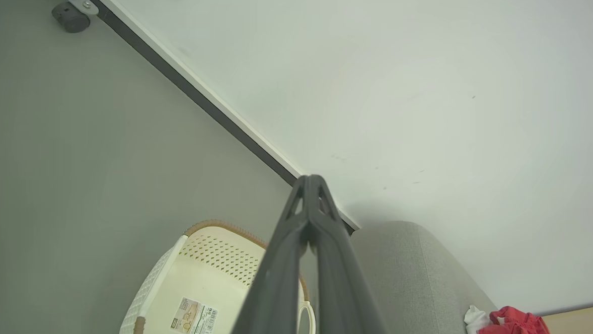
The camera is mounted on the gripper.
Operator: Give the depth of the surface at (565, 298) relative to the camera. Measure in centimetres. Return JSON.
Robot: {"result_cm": 100.4}
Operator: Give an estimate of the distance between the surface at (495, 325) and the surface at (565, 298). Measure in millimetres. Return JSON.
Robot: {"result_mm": 1063}
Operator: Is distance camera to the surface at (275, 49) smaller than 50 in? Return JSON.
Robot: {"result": true}
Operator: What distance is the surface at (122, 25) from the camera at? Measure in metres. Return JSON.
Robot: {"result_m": 0.602}
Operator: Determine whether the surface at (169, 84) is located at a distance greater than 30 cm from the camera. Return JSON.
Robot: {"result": true}
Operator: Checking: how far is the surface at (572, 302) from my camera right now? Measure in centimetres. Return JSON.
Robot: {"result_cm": 101.6}
